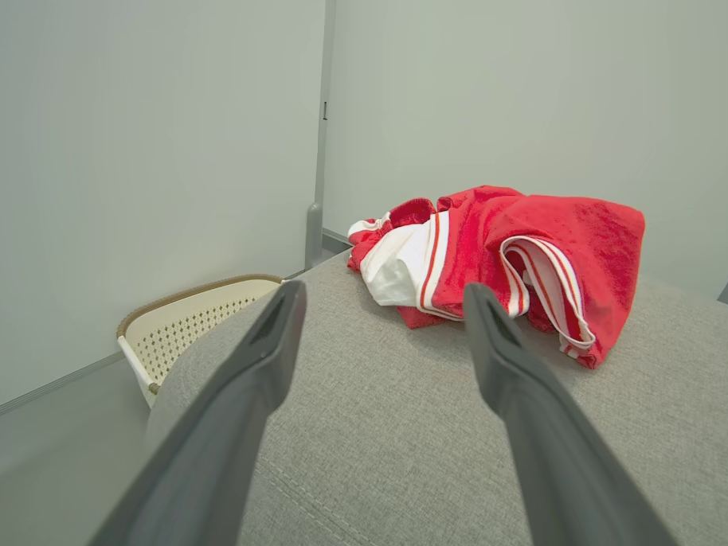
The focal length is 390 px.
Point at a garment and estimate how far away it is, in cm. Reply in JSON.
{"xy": [547, 247], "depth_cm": 27.3}
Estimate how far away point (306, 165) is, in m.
0.794
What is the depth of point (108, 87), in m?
0.478
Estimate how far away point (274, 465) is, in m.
0.234
